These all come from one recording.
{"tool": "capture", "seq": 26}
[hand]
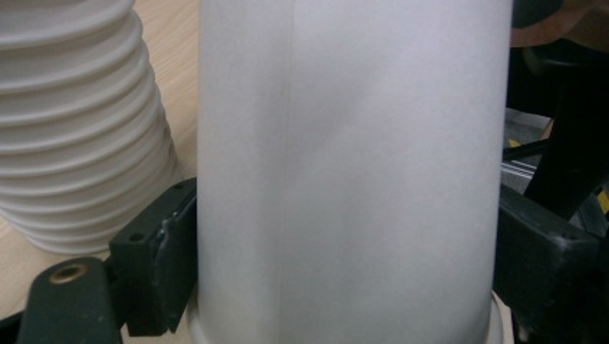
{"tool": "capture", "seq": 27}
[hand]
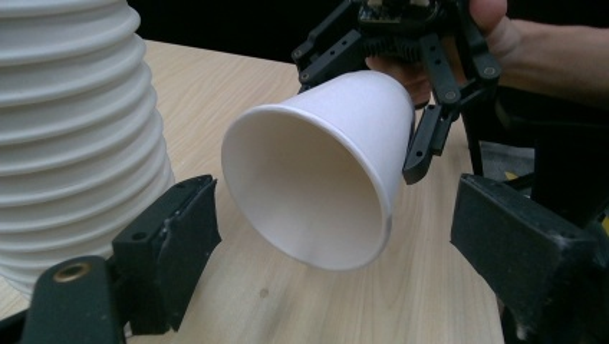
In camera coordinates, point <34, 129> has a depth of 4 in.
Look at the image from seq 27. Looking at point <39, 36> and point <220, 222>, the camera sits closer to point <39, 36>.
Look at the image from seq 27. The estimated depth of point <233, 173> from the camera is 6 in.
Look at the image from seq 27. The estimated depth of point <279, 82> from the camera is 18 in.
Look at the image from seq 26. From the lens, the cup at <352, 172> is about 2 in away.
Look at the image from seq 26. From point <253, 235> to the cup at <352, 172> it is 1 in.
